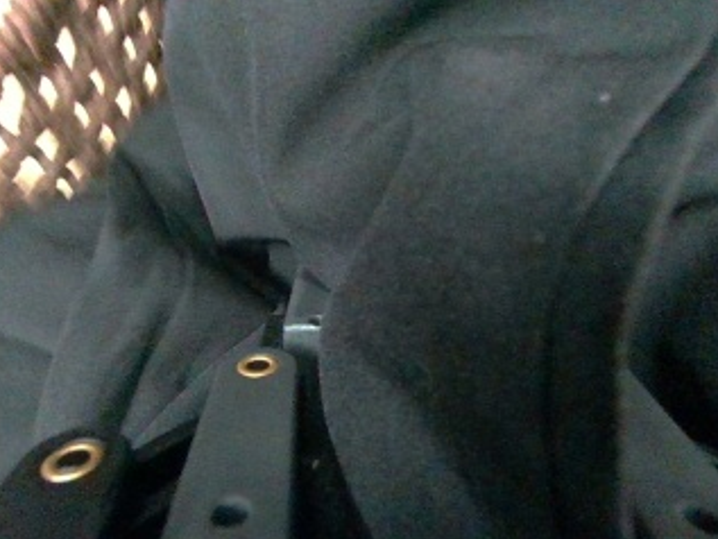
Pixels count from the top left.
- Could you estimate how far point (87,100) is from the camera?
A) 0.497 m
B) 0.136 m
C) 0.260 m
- B) 0.136 m
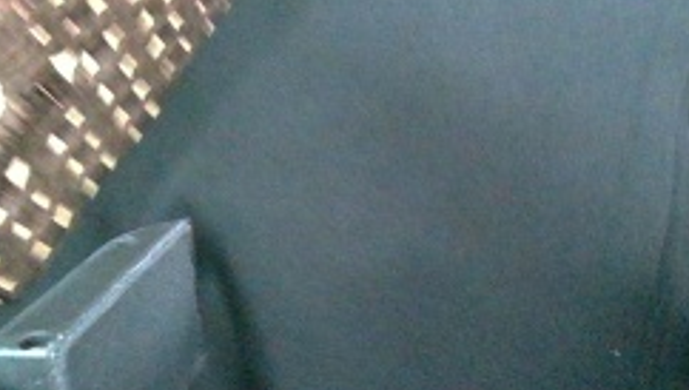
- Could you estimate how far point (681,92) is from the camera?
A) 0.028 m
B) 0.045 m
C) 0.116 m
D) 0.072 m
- C) 0.116 m
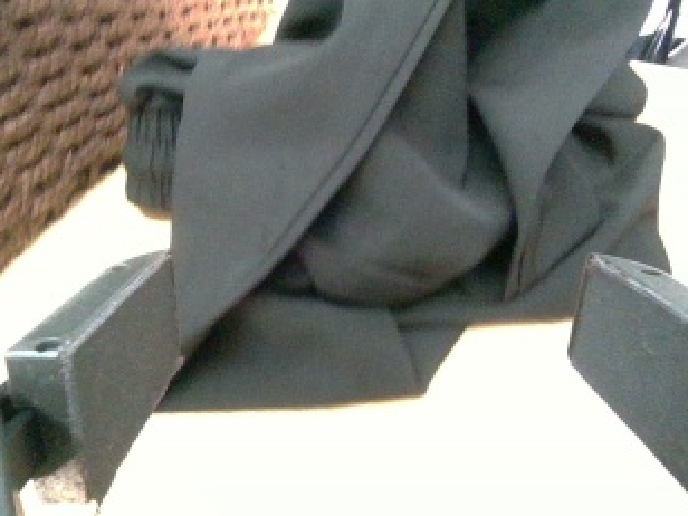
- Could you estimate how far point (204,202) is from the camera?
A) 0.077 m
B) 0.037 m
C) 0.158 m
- C) 0.158 m
